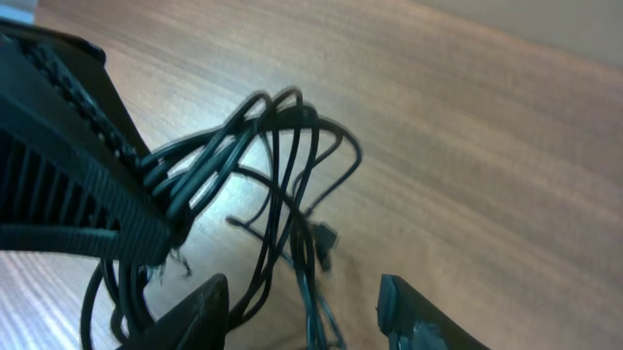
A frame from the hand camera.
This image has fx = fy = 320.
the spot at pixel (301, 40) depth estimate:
40 centimetres
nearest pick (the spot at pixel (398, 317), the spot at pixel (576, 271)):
the spot at pixel (398, 317)
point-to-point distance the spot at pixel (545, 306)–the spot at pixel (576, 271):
4 centimetres
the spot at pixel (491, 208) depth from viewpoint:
28 centimetres
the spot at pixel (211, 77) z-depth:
39 centimetres
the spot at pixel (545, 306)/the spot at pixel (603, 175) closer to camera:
the spot at pixel (545, 306)
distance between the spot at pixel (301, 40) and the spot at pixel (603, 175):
34 centimetres
